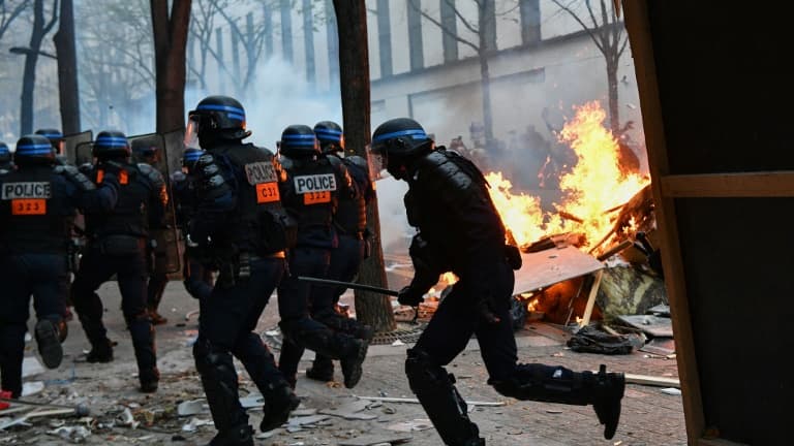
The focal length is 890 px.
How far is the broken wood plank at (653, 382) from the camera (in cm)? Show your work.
Endpoints: (625, 378), (680, 383)
Actual size ≈ 38.3 cm
Size in the image = √((680 − 625)² + (383 − 378)²) = 55 px
Distance from the camera = focal length × actual size / size in the image = 890 × 38.3 / 55 = 619.8 cm
